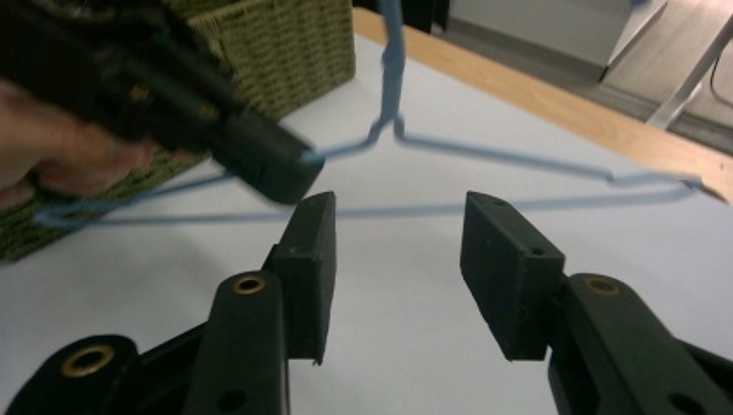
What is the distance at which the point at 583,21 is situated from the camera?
1.481 metres

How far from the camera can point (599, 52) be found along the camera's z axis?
1.497m

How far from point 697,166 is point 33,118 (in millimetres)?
499

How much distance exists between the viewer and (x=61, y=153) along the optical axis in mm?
148

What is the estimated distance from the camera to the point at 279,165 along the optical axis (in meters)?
0.149

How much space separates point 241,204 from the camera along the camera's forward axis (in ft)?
1.080

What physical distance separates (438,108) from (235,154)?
12.02 inches

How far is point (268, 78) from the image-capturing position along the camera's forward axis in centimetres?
36.9

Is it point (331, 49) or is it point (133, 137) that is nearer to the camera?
point (133, 137)

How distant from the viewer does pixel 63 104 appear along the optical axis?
137mm

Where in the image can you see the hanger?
(502, 156)

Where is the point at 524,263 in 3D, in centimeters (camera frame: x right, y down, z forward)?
(3.1, 1.1, 7.2)

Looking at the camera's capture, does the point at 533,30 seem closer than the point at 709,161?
No

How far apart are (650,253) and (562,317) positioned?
0.933 ft

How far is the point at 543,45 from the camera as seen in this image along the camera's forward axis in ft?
5.373

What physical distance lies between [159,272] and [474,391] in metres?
0.241

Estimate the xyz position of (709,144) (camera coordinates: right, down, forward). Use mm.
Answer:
(1179, -215, 1280)

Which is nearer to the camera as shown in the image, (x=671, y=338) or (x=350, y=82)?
(x=671, y=338)
